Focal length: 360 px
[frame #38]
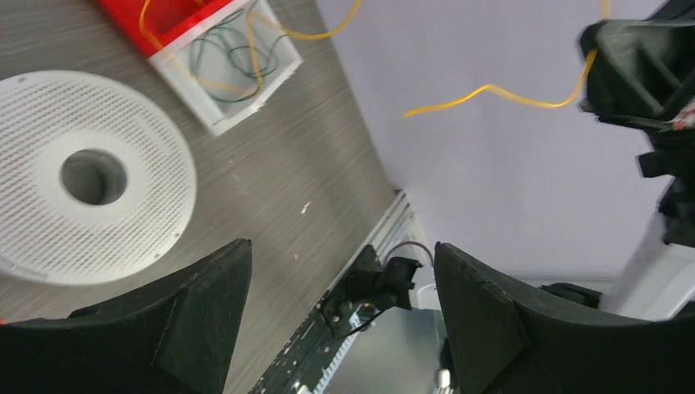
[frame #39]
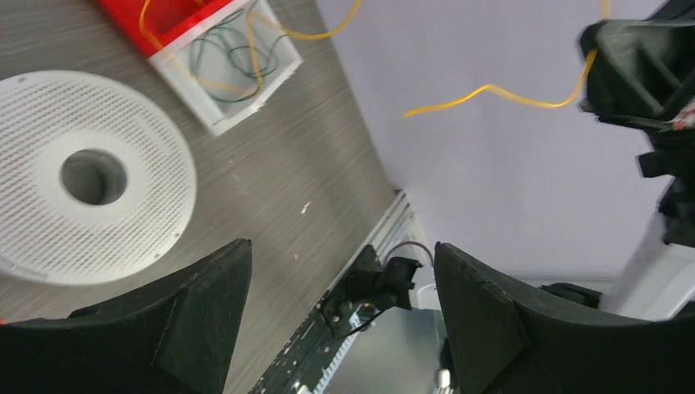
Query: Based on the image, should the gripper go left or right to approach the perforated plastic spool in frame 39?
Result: left
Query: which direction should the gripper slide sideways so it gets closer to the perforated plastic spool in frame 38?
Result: left
